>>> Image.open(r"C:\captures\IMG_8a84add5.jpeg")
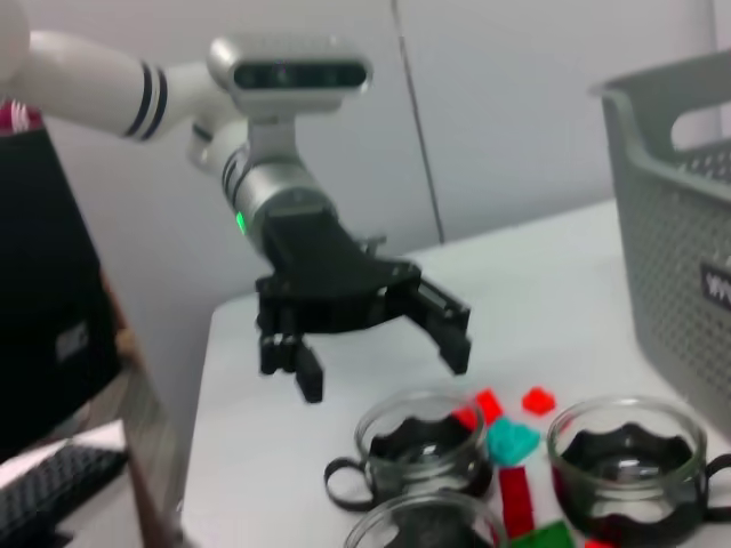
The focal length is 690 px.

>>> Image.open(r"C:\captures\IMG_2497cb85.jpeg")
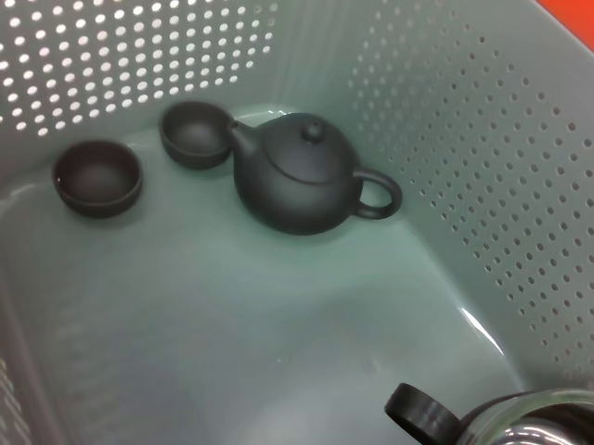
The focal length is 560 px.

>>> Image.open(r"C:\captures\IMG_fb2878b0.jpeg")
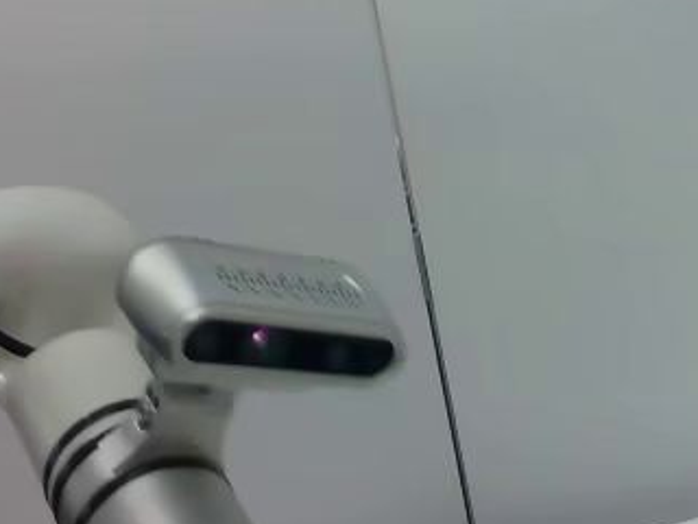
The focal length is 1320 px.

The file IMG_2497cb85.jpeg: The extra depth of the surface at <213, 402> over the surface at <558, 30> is 41mm.
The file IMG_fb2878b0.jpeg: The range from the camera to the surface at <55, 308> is 541mm.
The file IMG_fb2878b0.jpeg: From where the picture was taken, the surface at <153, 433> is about 494mm away.
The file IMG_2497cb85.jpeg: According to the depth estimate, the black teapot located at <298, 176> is 327mm from the camera.
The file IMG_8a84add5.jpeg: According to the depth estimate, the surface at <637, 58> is 829mm from the camera.
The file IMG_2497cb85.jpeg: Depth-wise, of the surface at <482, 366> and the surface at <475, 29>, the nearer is the surface at <475, 29>.
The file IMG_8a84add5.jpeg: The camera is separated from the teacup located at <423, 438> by 426mm.
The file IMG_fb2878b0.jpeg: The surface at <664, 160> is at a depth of 867mm.
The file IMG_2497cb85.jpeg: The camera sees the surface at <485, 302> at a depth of 358mm.
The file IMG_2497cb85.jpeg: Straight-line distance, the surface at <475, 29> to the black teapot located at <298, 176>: 121mm.
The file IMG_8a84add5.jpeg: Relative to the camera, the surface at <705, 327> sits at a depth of 397mm.
